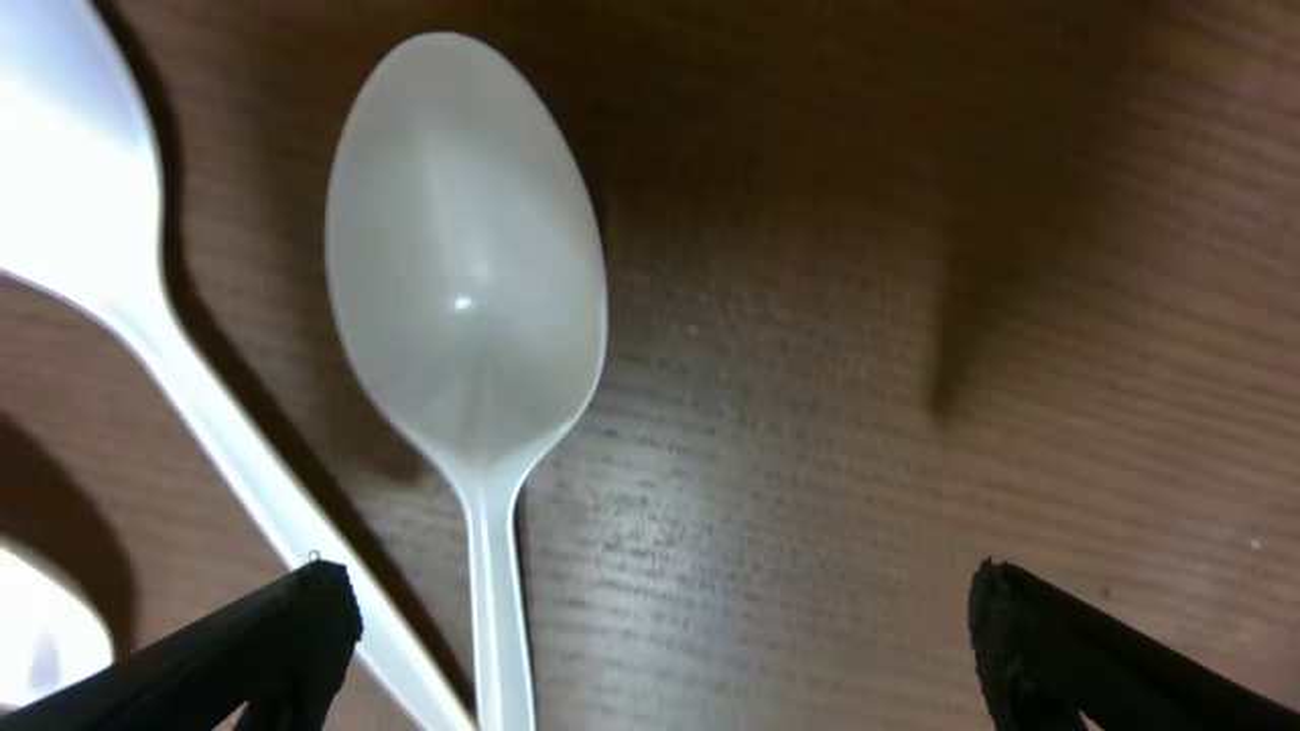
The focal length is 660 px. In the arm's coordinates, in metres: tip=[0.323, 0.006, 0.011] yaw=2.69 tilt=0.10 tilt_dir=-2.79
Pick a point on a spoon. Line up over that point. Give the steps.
Spoon: pixel (462, 236)
Where the gripper would land: (645, 503)
Error right in the image ≈ -0.028 m
Error up in the image ≈ 0.048 m
Image right, in the arm's axes = (cos(yaw), sin(yaw)) = (cos(2.69), sin(2.69)) = (-0.900, 0.436)
Image up, in the arm's axes = (-sin(yaw), cos(yaw)) = (-0.436, -0.900)
Move = error right × image right + error up × image up = -0.028 × (-0.900, 0.436) + 0.048 × (-0.436, -0.900) = (0.004, -0.055) m
Target = tip + move = (0.323, 0.006) + (0.004, -0.055) = (0.327, -0.049) m
Distance to move = √(0.004² + (-0.055)²) = 0.055 m
Lined up before the move (within 0.02 m)? 0.055 ≥ 0.02, so no
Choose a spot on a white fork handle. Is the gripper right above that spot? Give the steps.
White fork handle: pixel (299, 530)
Where the gripper would land: (645, 503)
Error right in the image ≈ -0.060 m
Error up in the image ≈ -0.004 m
Image right, in the arm's axes = (cos(yaw), sin(yaw)) = (cos(2.69), sin(2.69)) = (-0.900, 0.436)
Image up, in the arm's axes = (-sin(yaw), cos(yaw)) = (-0.436, -0.900)
Move = error right × image right + error up × image up = -0.060 × (-0.900, 0.436) + (-0.004) × (-0.436, -0.900) = (0.056, -0.023) m
Target = tip + move = (0.323, 0.006) + (0.056, -0.023) = (0.379, -0.017) m
Distance to move = √(0.056² + (-0.023)²) = 0.061 m
Lined up (within 0.02 m)? 0.061 ≥ 0.02, so no
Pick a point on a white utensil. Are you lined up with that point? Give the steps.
White utensil: pixel (78, 151)
Where the gripper would land: (645, 503)
Error right in the image ≈ -0.077 m
Error up in the image ≈ 0.060 m
Image right, in the arm's axes = (cos(yaw), sin(yaw)) = (cos(2.69), sin(2.69)) = (-0.900, 0.436)
Image up, in the arm's axes = (-sin(yaw), cos(yaw)) = (-0.436, -0.900)
Move = error right × image right + error up × image up = -0.077 × (-0.900, 0.436) + 0.060 × (-0.436, -0.900) = (0.043, -0.088) m
Target = tip + move = (0.323, 0.006) + (0.043, -0.088) = (0.366, -0.082) m
Distance to move = √(0.043² + (-0.088)²) = 0.098 m
Lined up (within 0.02 m)? 0.098 ≥ 0.02, so no
